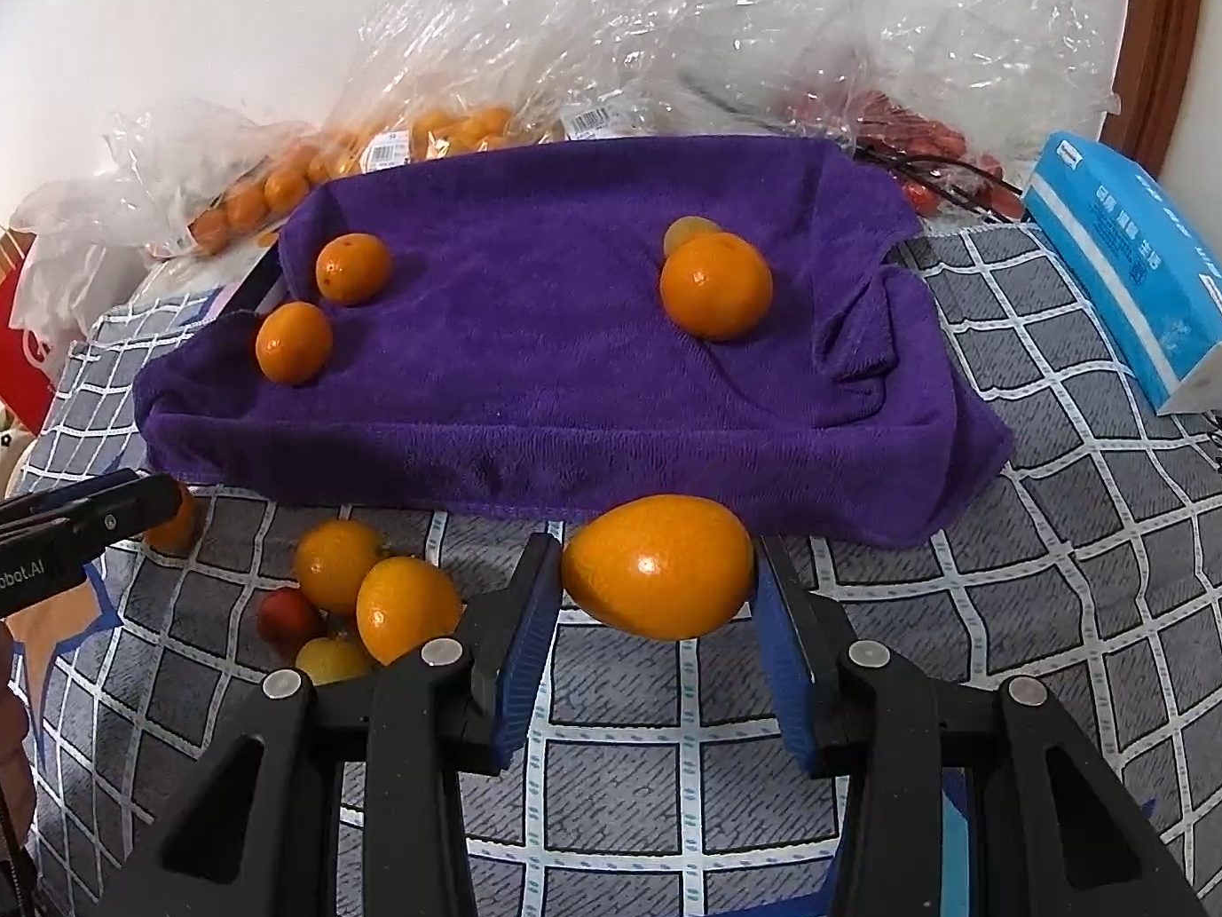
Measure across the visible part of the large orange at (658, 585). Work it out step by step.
True span ~ 3.0 cm
Endpoints: (658, 495), (658, 641)
Span in the image = 641 - 495 = 146 px
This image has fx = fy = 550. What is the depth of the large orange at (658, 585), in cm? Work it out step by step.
Depth = focal length * true span / span in the image = 550 * 3.0 / 146 = 11.3 cm
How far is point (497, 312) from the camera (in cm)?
24.0
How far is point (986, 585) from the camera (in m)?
0.142
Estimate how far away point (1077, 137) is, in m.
0.208
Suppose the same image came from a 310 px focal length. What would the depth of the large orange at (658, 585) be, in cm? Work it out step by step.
Depth = focal length * true span / span in the image = 310 * 3.0 / 146 = 6.4 cm
